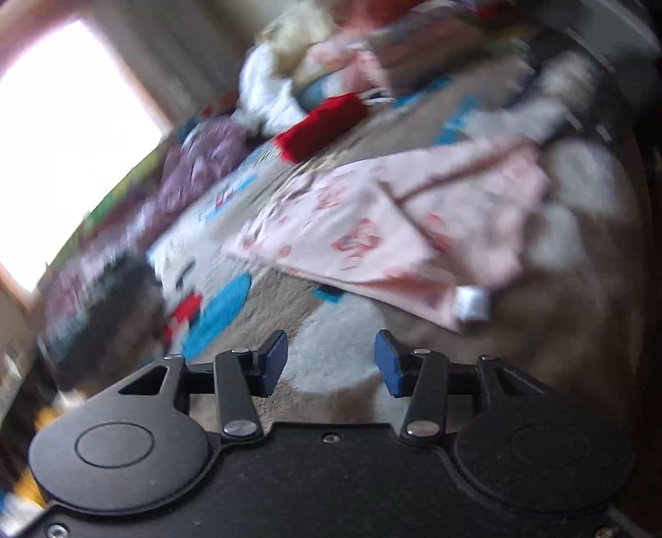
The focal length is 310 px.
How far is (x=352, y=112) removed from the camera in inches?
21.23

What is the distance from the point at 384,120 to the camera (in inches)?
17.85

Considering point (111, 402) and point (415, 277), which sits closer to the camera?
point (111, 402)

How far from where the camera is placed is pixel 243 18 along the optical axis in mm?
1483

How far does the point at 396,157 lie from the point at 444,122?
0.286 feet

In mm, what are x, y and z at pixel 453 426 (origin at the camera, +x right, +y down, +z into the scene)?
(43, 58, 94)

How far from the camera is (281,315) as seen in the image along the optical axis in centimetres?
21.3

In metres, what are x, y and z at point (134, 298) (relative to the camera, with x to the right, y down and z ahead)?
(-0.296, 0.049, 0.390)

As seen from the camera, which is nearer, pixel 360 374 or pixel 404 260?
pixel 360 374

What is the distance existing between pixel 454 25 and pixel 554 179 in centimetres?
49.6

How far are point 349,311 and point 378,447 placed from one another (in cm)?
12.1

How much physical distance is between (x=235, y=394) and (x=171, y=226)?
4.623ft

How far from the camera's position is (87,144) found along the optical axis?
1.30m

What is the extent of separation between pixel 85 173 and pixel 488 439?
203.7 cm

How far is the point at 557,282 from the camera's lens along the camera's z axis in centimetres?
11.4

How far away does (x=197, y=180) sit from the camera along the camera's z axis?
137.0 cm

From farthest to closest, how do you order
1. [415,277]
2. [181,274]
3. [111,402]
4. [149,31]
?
1. [149,31]
2. [181,274]
3. [415,277]
4. [111,402]

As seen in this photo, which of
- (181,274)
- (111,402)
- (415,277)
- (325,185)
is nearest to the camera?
(111,402)

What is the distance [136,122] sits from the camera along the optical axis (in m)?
1.48

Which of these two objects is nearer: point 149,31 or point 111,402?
point 111,402

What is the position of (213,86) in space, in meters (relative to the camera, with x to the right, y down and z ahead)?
(-0.751, -1.128, 1.600)

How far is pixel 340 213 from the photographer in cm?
26.9

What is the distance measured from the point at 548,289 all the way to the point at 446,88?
42.6 centimetres
